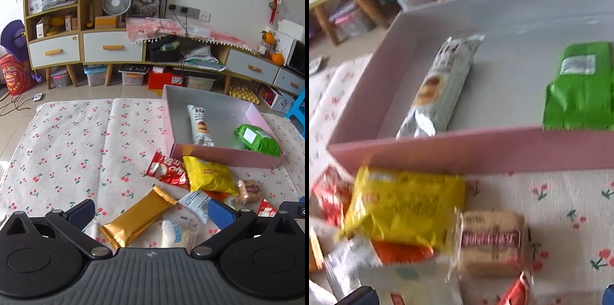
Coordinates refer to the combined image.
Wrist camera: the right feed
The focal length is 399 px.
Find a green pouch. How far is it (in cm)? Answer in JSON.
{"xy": [589, 91], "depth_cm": 22.3}
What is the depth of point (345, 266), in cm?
26.1
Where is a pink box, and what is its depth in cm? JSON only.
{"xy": [507, 148], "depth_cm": 25.4}
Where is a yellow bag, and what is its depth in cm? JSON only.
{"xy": [405, 206], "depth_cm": 25.5}
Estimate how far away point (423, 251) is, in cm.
25.7
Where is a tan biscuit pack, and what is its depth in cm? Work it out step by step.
Position in the image: (493, 243)
Edges: (457, 244), (526, 244)
Span in pixels = 526 - 457 = 69 px
Real span ≈ 4.1 cm
Depth = focal length × real span / span in pixels = 399 × 4.1 / 69 = 23.7 cm
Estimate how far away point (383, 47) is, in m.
0.36
